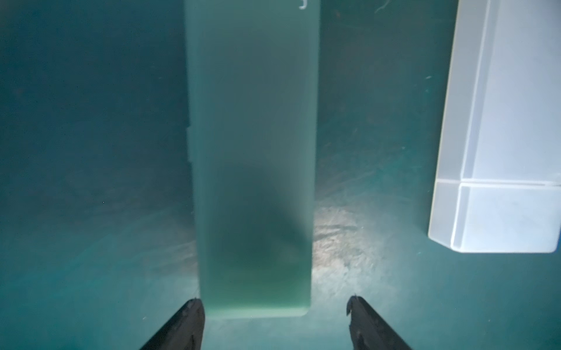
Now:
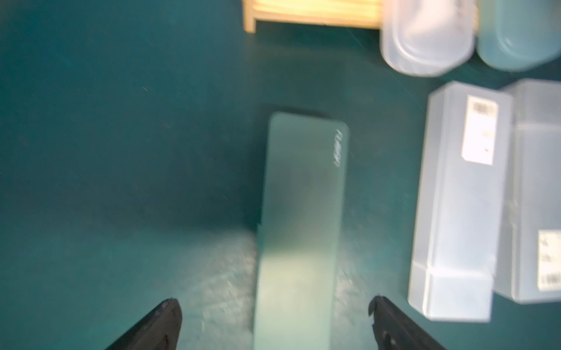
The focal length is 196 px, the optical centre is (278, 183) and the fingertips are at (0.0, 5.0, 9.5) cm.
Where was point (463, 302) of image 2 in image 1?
[514, 228]
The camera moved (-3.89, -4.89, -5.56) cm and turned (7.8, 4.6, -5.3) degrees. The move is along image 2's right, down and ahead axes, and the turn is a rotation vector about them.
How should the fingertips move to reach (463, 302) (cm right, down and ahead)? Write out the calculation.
Match in image 1: (514, 228)
Lens distortion: small, but non-square pixels can throw off triangulation
Depth by eye ≈ 19.2 cm
Right of the camera ≈ 18.2 cm
Down from the camera ≈ 10.9 cm
From the fingertips = (right, down, depth) − fingertips = (18.2, 10.9, 19.2) − (0.0, 5.0, 9.5) = (18.2, 5.9, 9.7) cm
Between the fingers? no
